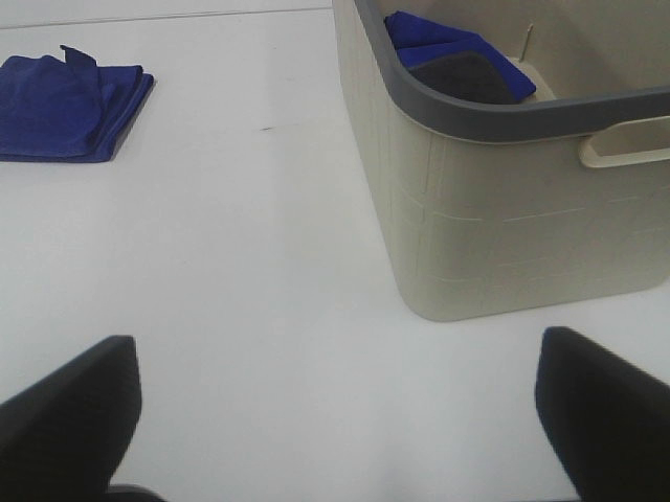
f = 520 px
the basket located at column 503, row 242 distance along gripper axis ... 18.8 cm.
the basket located at column 503, row 242 side relative to gripper (left/right) ... Right.
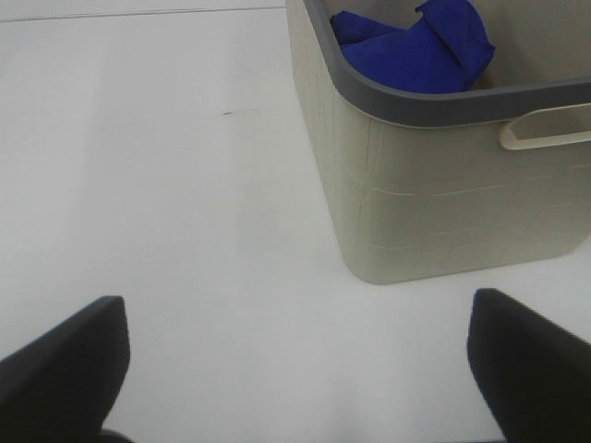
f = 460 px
the blue towel located at column 420, row 46 distance along gripper axis ... 36.4 cm.
the blue towel located at column 420, row 46 side relative to gripper (left/right) ... Right.
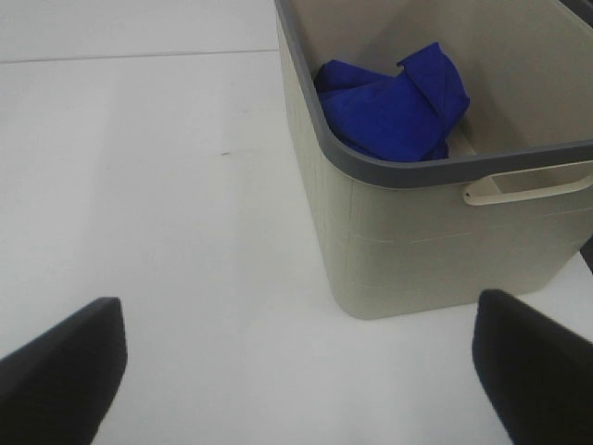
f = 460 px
the blue towel located at column 394, row 106 distance along gripper axis ... 39.0 cm.
the blue towel located at column 394, row 106 side relative to gripper (left/right) ... Right.
